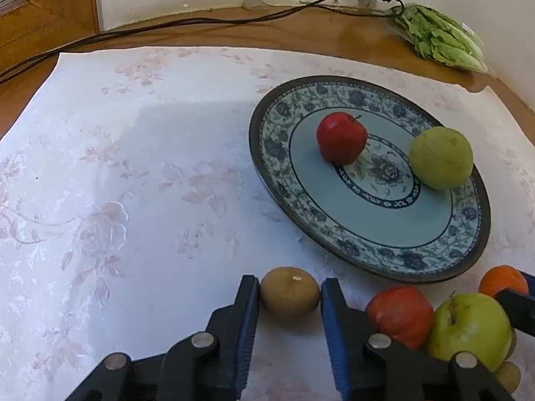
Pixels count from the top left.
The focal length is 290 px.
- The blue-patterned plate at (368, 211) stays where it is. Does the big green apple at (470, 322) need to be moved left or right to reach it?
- Left
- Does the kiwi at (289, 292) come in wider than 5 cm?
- Nope
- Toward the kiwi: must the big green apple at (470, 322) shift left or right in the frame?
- Left
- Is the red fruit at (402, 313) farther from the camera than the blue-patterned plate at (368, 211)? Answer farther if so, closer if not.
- Closer
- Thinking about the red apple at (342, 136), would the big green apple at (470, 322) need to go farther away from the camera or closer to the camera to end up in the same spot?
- Farther
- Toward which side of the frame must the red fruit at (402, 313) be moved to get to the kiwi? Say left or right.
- Left
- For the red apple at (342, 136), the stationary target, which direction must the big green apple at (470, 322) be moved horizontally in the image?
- Left
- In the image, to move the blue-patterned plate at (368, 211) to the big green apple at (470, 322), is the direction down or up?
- Down
